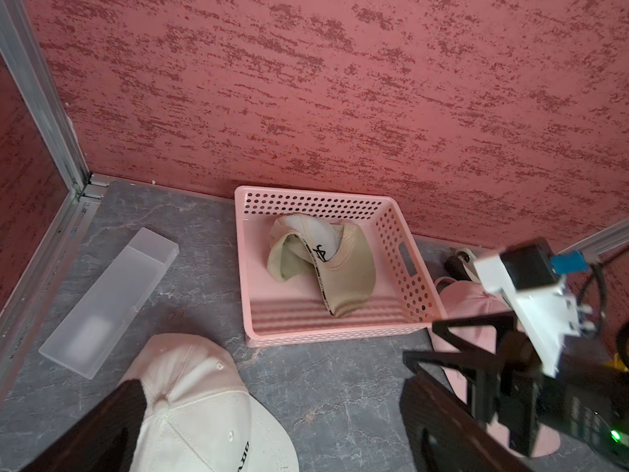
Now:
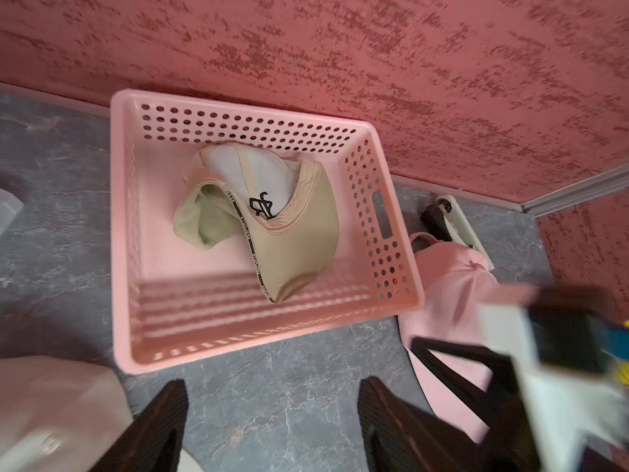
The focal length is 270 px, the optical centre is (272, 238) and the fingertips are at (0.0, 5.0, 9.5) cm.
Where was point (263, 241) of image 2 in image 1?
[324, 273]
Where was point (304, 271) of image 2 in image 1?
[352, 297]
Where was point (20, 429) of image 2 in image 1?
[206, 354]
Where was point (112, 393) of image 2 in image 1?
[233, 364]
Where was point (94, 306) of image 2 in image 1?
[216, 313]
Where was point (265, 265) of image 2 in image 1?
[326, 288]
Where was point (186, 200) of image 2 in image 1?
[276, 245]
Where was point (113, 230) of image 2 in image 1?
[240, 263]
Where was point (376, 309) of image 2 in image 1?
[409, 322]
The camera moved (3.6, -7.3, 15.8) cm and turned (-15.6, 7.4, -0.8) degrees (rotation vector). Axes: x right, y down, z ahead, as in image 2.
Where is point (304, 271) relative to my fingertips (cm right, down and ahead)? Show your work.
In image 1: (352, 297)
Lens distortion: small
Corrected for the turn = (352, 297) rotated by (15.6, -7.4, 0.8) degrees = (314, 223)
Disparity in y = 223 - 271 = -48 px
Pixels from centre = 223 - 238 = -15 px
Depth = (focal length × move down - pixels from centre × move ahead) / disparity = (270 × (-7.3) - (-15) × 15.8) / (-48) = (-1971 - (-237)) / (-48) = -1734 / (-48) = 36.1 cm
Right of the camera ≈ 4.1 cm
Down from the camera ≈ 4.1 cm
From the fingertips = (right, down, depth) - fingertips = (4.1, 4.1, 36.1) - (0.0, 5.0, 9.5) = (4.1, -0.9, 26.6) cm
Would the fingertips close on that exact spot? no
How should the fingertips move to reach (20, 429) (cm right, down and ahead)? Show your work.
In image 1: (206, 354)
Lens distortion: small
Corrected for the turn = (206, 354) rotated by (15.6, -7.4, 0.8) degrees = (173, 276)
Disparity in x = 173 - 20 = 153 px
Pixels from centre = 173 - 272 = -99 px
Depth = (focal length × move right - pixels from centre × move ahead) / disparity = (270 × 3.6 - (-99) × 15.8) / 153 = (972 - (-1564.2)) / 153 = 2536.2 / 153 = 16.6 cm
Right of the camera ≈ -15.5 cm
Down from the camera ≈ 11.1 cm
From the fingertips = (right, down, depth) - fingertips = (-15.5, 11.1, 16.6) - (0.0, 5.0, 9.5) = (-15.5, 6.1, 7.1) cm
Would the fingertips close on that exact spot? no
